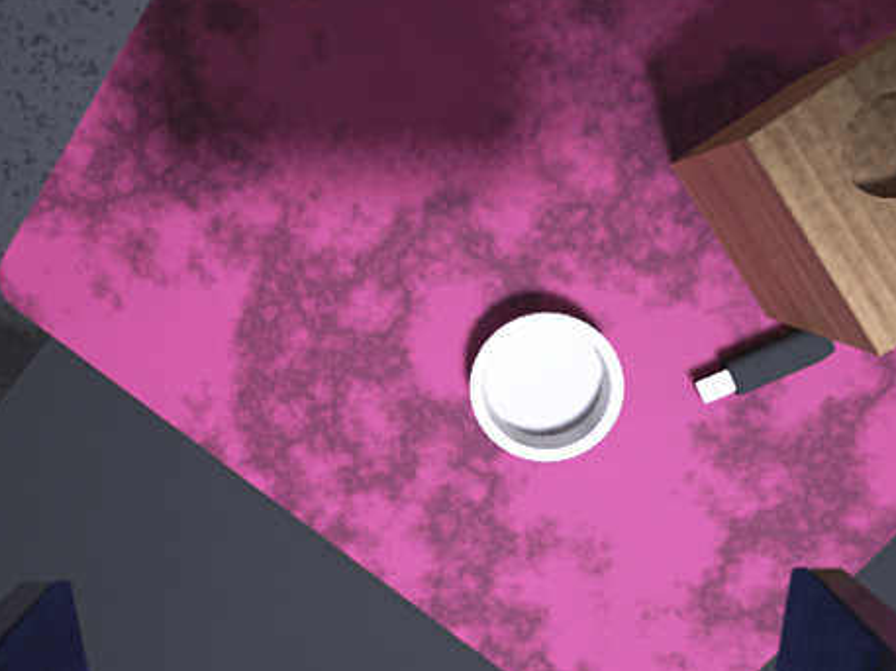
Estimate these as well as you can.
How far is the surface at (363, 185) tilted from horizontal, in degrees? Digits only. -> 0
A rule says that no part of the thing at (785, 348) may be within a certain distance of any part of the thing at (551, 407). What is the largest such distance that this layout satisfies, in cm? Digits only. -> 2.8
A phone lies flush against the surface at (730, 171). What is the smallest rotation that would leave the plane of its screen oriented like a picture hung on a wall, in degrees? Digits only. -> 0
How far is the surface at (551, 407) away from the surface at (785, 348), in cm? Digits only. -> 8.6
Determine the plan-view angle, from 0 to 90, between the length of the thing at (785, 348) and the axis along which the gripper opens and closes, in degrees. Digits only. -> 25
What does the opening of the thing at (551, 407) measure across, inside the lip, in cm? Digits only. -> 4.7
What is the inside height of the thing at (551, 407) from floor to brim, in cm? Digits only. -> 1.4
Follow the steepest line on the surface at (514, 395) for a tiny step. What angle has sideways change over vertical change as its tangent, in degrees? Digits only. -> 90
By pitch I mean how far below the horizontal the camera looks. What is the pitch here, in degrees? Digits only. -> 80
